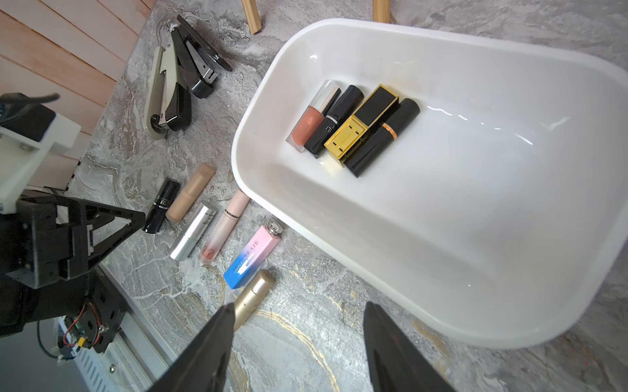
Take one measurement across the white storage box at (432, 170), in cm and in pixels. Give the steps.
Actual span ≈ 17.3 cm
Edge pixels: (411, 313), (453, 33)
Apparent span = √((453 − 411)² + (313 − 33)²) = 283 px
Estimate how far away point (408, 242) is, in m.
0.190
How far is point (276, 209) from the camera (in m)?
0.174
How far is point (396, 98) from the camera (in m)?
0.196
